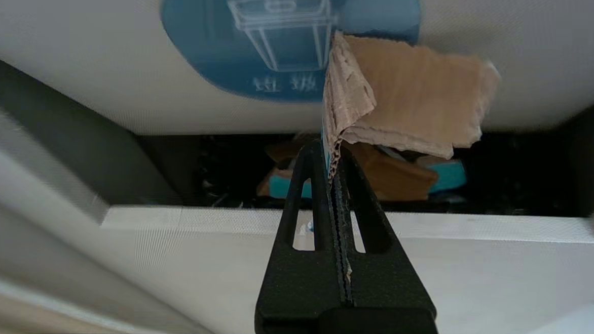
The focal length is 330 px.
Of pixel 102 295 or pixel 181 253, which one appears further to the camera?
pixel 102 295

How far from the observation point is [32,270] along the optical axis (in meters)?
0.237

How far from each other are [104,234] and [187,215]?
6.8cm

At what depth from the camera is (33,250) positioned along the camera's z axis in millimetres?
237

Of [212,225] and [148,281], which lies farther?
[148,281]

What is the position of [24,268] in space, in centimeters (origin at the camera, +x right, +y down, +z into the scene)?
(-19.4, 7.3, 23.1)

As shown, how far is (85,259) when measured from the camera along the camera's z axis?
27.7 cm

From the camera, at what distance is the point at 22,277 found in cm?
22.8

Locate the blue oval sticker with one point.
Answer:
(276, 36)

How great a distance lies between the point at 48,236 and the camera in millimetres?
238

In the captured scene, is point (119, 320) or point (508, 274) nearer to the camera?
point (508, 274)

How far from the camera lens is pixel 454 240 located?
0.187 metres

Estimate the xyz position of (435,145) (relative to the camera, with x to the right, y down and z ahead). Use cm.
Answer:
(5.4, -0.8, 12.8)

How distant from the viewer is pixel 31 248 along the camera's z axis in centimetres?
23.6

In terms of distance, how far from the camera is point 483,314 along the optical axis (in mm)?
322

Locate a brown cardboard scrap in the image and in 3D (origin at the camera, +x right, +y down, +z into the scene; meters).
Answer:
(408, 98), at (0.041, -0.025, 0.122)

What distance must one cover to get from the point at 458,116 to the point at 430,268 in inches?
5.60

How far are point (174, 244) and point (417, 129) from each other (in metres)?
0.180

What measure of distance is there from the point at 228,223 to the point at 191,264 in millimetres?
81
